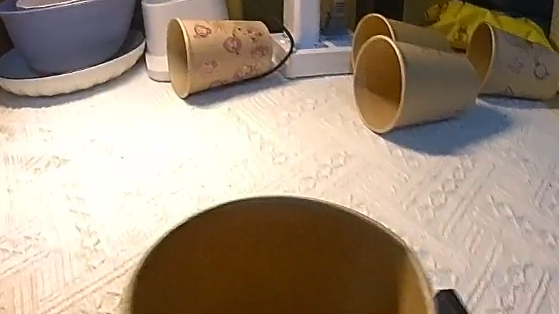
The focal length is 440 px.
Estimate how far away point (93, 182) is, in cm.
27.1
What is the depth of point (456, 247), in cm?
22.8
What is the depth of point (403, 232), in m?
0.24
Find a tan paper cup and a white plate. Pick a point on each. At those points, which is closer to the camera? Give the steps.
Tan paper cup: at (442, 76), depth ≈ 30.8 cm
White plate: at (13, 73), depth ≈ 39.0 cm
Depths: 30.8 < 39.0
Closer to the camera: tan paper cup
